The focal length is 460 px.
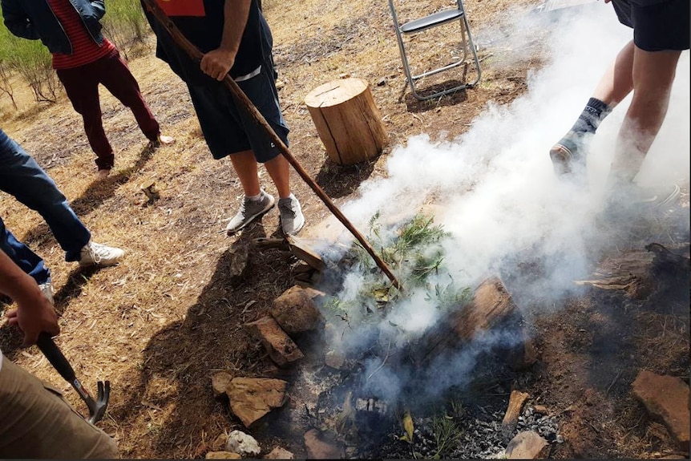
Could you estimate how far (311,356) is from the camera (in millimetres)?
2605

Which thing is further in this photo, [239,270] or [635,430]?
[239,270]

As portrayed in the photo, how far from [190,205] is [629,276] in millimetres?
3656

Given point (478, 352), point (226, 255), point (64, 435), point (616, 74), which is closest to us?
point (64, 435)

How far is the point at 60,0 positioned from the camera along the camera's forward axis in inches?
177

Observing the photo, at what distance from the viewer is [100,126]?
5203 mm

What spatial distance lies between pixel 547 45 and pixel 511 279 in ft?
11.0

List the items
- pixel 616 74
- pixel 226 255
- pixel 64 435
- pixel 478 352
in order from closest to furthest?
pixel 64 435
pixel 478 352
pixel 616 74
pixel 226 255

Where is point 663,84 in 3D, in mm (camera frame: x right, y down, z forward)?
(1639, -753, 2385)

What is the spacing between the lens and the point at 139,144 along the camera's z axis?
588cm

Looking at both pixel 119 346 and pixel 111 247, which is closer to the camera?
pixel 119 346

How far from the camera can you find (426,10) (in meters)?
6.65

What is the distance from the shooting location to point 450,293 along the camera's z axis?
2285 mm

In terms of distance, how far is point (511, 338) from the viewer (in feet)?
7.14

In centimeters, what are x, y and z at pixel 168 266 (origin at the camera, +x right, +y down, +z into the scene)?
(-145, 30, 380)

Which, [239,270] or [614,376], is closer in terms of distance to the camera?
[614,376]

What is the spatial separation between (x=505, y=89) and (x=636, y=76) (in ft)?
6.75

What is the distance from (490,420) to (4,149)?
11.6 ft

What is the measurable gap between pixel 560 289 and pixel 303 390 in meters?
1.48

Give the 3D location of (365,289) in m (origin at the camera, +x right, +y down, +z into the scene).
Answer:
(0.11, 0.33, 2.54)

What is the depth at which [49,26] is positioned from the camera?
4.47 m

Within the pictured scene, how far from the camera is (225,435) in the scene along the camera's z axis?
2371 mm

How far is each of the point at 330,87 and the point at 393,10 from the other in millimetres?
1181
